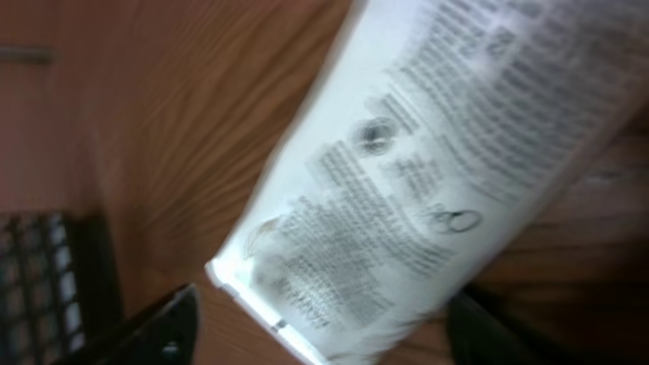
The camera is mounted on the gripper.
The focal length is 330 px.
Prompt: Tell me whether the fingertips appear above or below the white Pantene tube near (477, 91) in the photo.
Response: Below.

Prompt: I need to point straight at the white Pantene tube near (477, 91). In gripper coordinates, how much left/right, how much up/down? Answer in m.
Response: Right: 0.037m / up: 0.058m.

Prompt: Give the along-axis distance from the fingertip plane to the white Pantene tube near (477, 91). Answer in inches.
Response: Around 0.3in.

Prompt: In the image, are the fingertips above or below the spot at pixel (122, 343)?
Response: Above.

